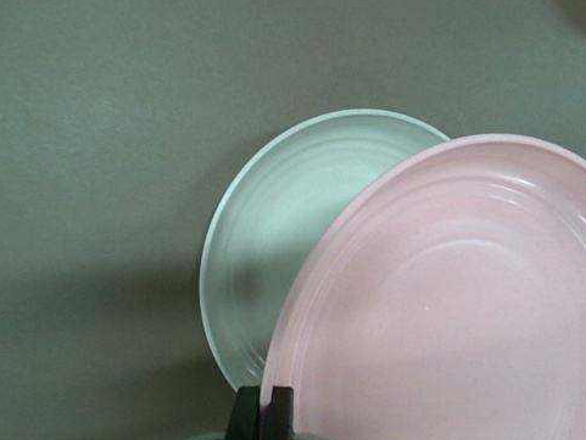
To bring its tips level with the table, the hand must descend 0.118m.
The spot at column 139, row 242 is 0.000m above the table.
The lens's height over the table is 0.273m.
